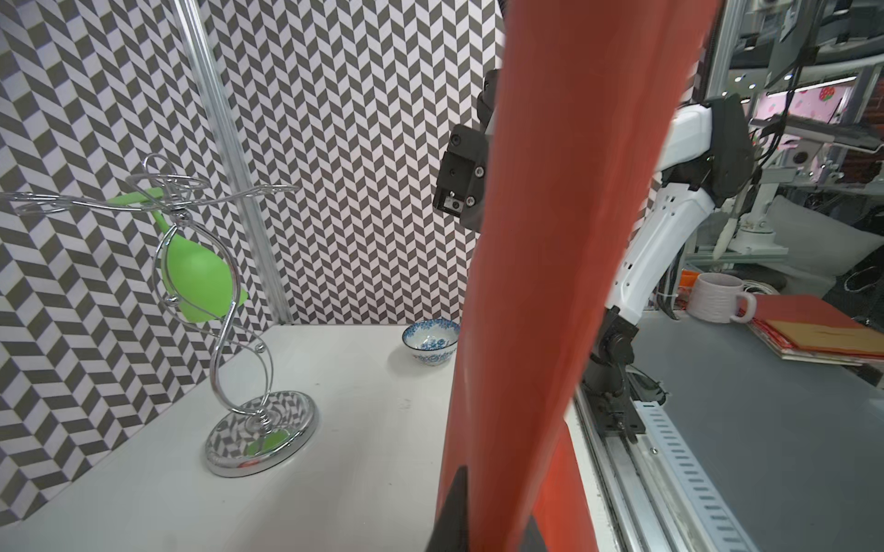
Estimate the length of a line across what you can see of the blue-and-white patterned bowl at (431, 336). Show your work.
Real span: about 9.9 cm
Edges: (431, 319), (431, 365)
Apparent span = 365 - 319 = 46 px
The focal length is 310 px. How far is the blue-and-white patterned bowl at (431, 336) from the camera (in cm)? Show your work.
Distance from the camera = focal length * real span / apparent span = 310 * 9.9 / 46 = 66.7 cm
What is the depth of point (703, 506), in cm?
35.9
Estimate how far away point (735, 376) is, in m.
0.55
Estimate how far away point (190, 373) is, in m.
0.58
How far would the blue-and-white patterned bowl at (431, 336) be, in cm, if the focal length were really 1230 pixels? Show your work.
Distance from the camera = focal length * real span / apparent span = 1230 * 9.9 / 46 = 264.7 cm
